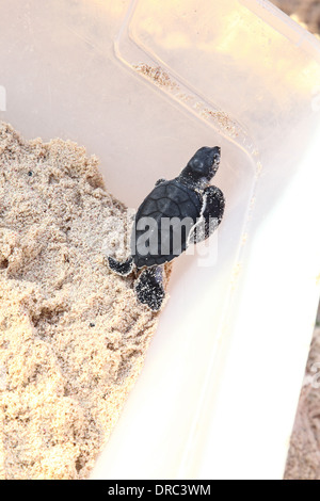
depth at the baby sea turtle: 0.33 meters
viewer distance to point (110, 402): 0.31 meters
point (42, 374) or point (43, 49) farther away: point (43, 49)
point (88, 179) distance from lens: 0.36 meters
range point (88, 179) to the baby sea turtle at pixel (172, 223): 0.06 meters
